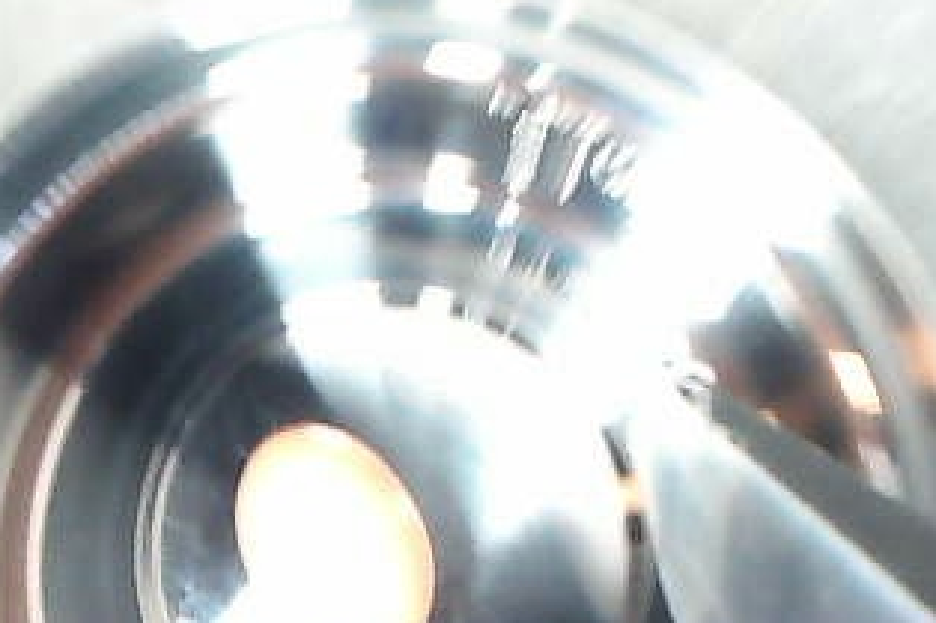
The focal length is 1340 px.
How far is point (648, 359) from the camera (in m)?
0.325
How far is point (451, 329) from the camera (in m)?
0.375
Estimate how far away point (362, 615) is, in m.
0.354
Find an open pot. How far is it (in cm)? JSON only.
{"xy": [454, 406], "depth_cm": 36.9}
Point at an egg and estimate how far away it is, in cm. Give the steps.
Location: (335, 541)
Opposite edges: (253, 588), (418, 506)
Apparent size = √((418 − 253)² + (588 − 506)²) = 184 px
Real size ≈ 4.9 cm
Distance = focal length × real size / apparent size = 1340 × 4.9 / 184 = 35.7 cm
